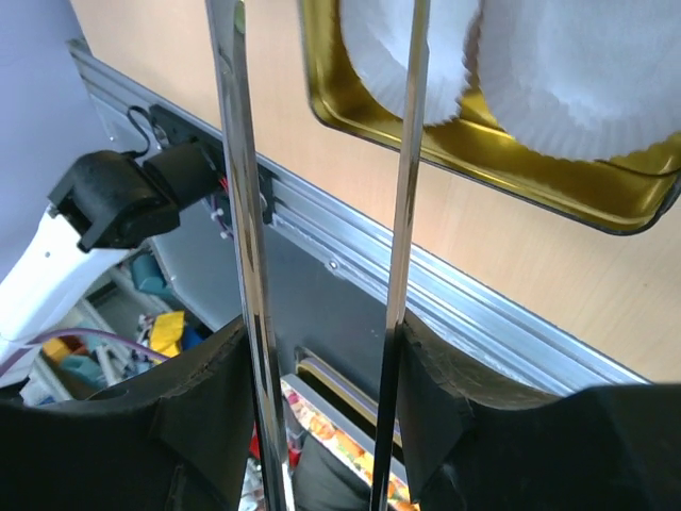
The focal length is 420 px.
Using depth, how far is point [23, 317] from point [391, 126]? Round it.
~39 centimeters
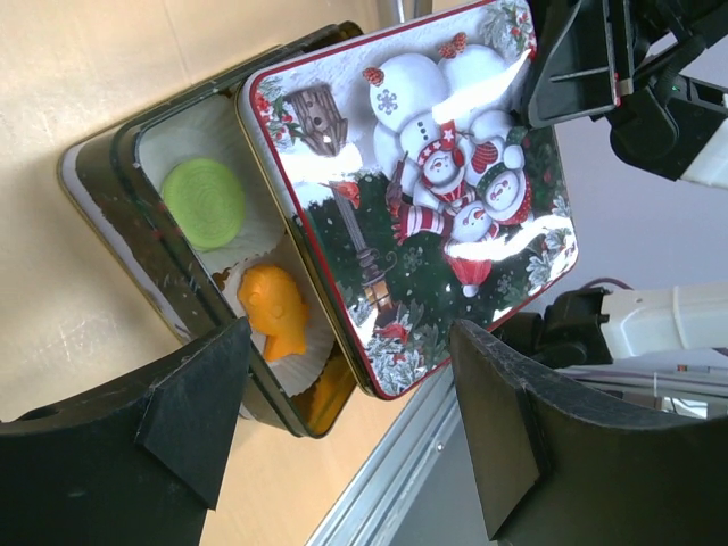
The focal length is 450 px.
Using depth, how far is point [618, 237] from point [88, 229]? Round it.
~76 centimeters
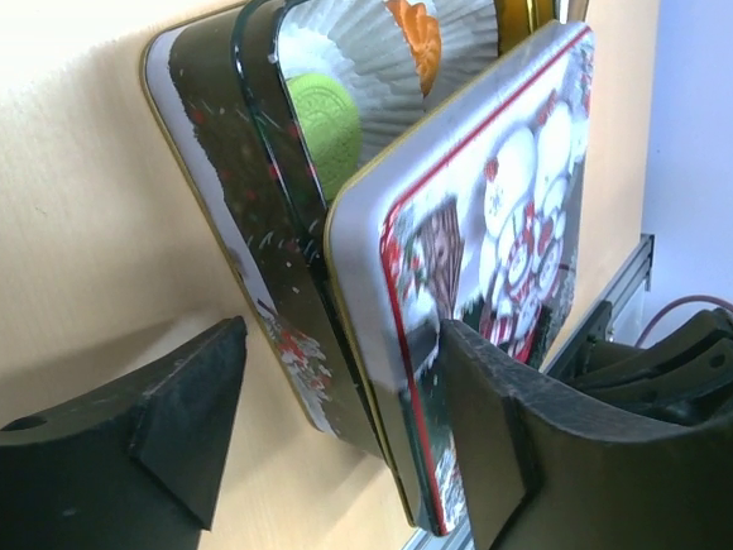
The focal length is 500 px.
Using depth, how far is point [100, 391] from point [235, 293]? Round it.
~8 centimeters
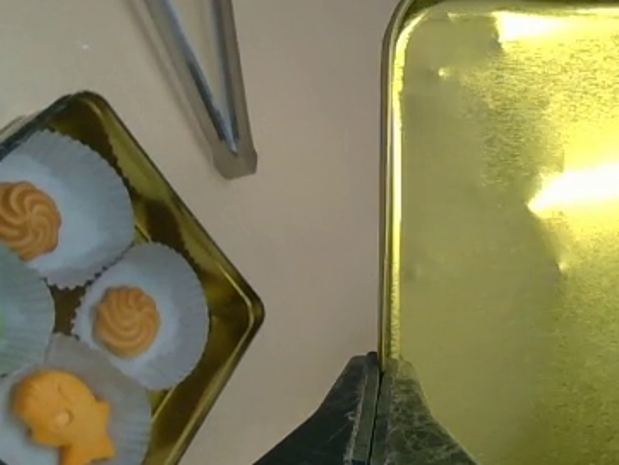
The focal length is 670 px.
Using depth, how far is point [544, 338] from point [196, 354]? Round it.
~31 centimeters
